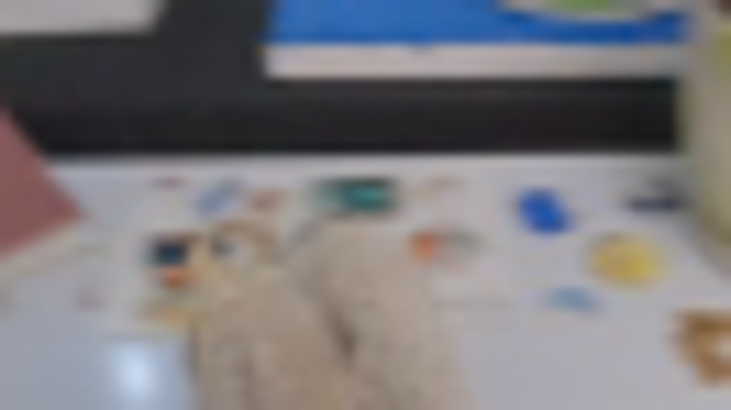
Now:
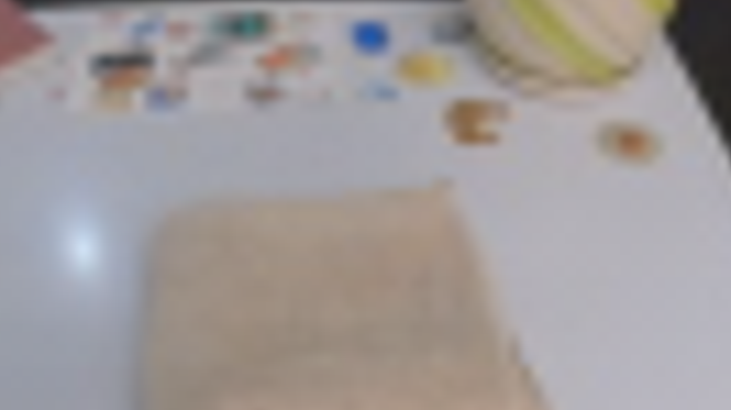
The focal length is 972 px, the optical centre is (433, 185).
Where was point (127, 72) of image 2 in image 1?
[197, 263]
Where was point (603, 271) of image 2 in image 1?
out of view
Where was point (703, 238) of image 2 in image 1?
out of view
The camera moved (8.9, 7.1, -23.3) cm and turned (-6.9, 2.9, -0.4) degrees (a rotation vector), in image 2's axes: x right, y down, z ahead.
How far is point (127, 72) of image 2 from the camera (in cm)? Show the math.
Match in image 1: (197, 263)
Lens distortion: too large to triangulate
Estimated depth ~ 75.3 cm
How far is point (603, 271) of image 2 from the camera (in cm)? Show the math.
Match in image 1: out of view, so can't triangulate
Estimated depth ~ 60.7 cm
